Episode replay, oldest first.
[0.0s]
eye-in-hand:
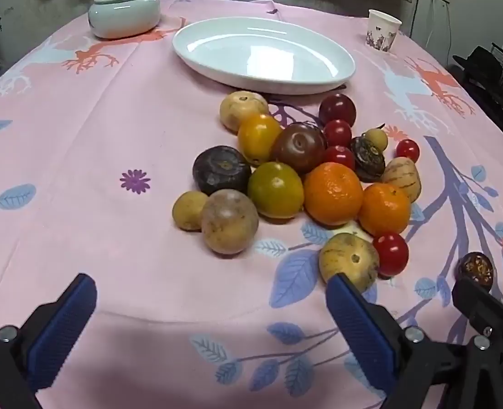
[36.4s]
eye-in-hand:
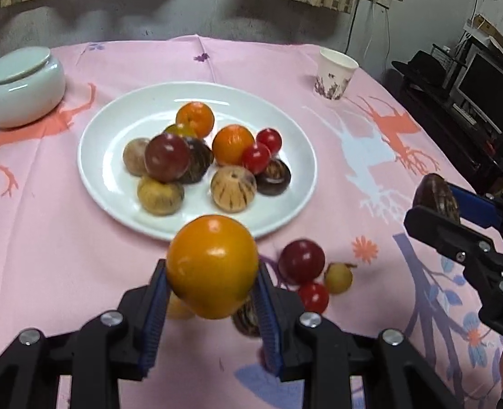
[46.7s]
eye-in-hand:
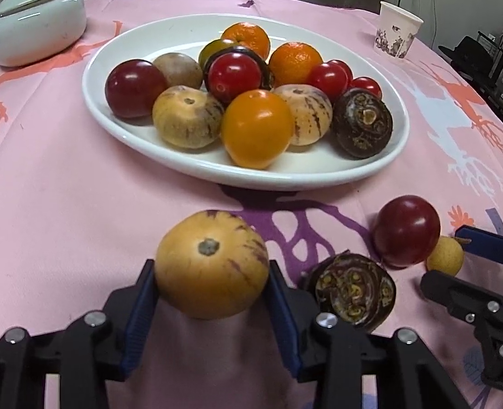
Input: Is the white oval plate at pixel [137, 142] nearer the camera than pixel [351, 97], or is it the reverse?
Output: The white oval plate at pixel [137, 142]
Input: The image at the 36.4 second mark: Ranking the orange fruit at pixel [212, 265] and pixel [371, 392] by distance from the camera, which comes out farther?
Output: The orange fruit at pixel [212, 265]
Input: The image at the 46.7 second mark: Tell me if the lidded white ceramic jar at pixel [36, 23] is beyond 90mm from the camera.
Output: Yes
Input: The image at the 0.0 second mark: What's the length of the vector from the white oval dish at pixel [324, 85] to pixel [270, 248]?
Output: 200mm
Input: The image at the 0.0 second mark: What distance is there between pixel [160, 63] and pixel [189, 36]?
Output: 73mm
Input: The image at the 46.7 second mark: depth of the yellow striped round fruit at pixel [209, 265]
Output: 97mm
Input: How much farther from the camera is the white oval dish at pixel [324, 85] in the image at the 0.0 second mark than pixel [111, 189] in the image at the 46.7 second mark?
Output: 145mm
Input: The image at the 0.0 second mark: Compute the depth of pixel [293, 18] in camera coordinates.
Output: 511mm
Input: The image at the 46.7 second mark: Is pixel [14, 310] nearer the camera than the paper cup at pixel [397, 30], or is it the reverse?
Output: Pixel [14, 310]
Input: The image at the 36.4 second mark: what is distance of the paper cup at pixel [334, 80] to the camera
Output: 433mm
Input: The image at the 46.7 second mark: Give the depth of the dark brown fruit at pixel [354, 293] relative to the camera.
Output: 111mm
